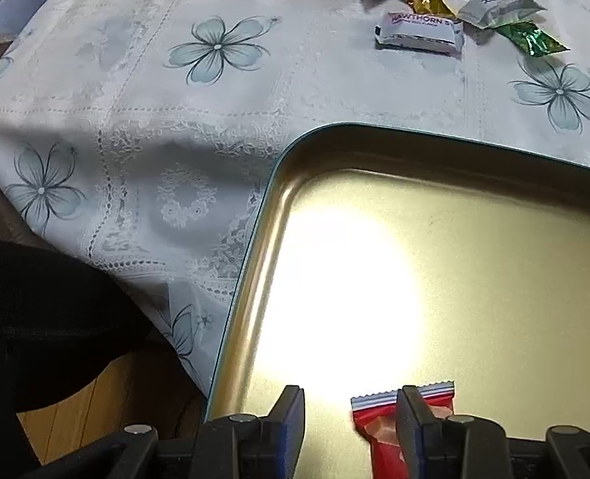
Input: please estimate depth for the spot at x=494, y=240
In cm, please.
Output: About 24.0 centimeters.
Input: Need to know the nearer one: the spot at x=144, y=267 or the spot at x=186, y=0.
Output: The spot at x=144, y=267.
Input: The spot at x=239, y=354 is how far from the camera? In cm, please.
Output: About 21.9 centimeters.
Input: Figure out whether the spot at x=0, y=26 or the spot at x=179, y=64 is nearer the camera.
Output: The spot at x=179, y=64.
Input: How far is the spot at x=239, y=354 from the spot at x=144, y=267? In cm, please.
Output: About 11.5 centimeters.
